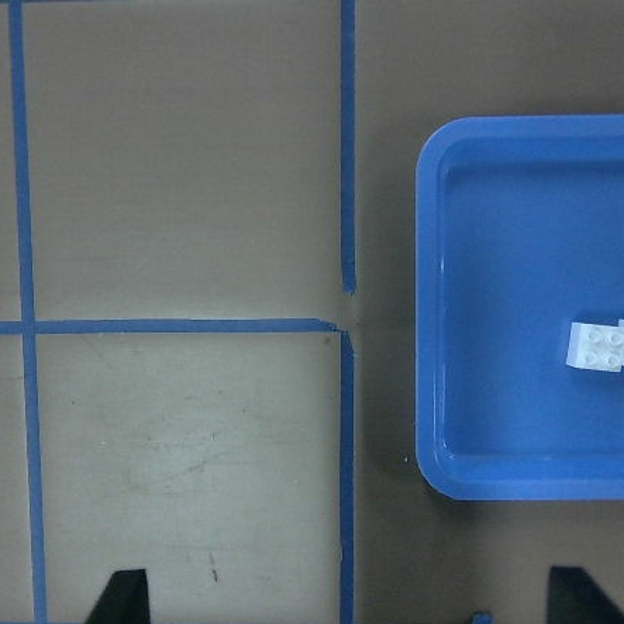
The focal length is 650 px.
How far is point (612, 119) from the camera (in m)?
0.437
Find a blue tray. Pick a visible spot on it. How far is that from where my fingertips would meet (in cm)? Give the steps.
Where the fingertips would meet: at (351, 575), depth ≈ 16.0 cm
Blue tray: at (555, 221), depth ≈ 47.6 cm
Forward = object depth - fingertip depth = 47.6 - 16.0 = 31.6 cm
Right of the fingertips ≈ 17.3 cm
Down from the fingertips ≈ -14.4 cm
Distance = sqrt(forward^2 + right^2 + down^2) = sqrt(31.6^2 + 17.3^2 + (-14.4)^2) = 38.8 cm
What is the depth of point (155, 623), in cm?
51.5
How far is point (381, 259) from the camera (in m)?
0.484
